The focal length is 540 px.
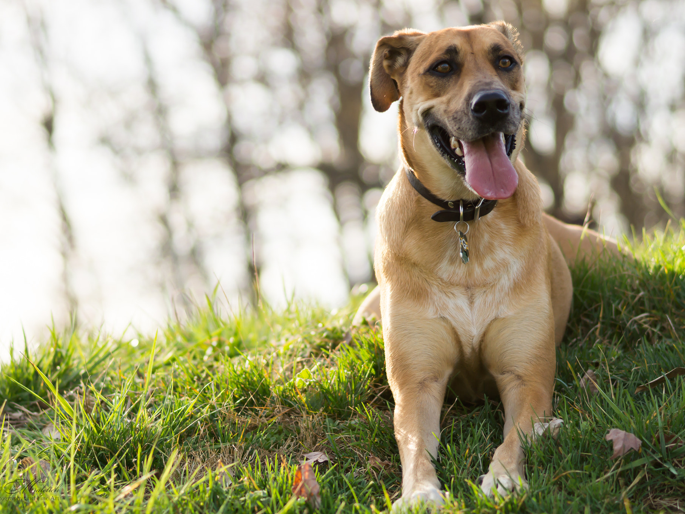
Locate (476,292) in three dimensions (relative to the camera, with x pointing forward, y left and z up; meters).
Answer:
(2.89, -0.72, -0.19)

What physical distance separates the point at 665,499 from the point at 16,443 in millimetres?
3254

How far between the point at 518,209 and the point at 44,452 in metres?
2.79

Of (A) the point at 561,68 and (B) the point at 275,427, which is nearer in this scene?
(B) the point at 275,427

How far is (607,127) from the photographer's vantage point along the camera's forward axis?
42.5 ft

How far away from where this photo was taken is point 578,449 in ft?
7.23

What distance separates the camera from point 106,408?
3419 millimetres

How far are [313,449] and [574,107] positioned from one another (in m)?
12.6

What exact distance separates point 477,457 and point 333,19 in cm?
1275

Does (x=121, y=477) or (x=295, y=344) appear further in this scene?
(x=295, y=344)

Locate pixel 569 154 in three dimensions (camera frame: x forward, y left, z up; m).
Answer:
(13.14, -5.48, 2.47)

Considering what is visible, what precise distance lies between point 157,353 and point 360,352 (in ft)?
6.14

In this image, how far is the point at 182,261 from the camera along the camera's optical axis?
14.4 meters

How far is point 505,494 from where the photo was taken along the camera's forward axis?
2.03 m

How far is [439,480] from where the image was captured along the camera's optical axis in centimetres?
236

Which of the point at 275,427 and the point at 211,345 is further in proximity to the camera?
the point at 211,345

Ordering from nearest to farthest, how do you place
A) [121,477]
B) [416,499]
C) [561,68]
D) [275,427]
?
[416,499], [121,477], [275,427], [561,68]

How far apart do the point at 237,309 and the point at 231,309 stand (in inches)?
12.1

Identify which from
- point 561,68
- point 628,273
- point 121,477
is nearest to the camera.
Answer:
point 121,477

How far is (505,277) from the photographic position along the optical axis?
2.91 m

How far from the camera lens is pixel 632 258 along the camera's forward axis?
13.7 feet

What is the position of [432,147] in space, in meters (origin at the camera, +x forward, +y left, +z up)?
(3.04, -0.51, 0.62)

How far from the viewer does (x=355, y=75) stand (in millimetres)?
13485
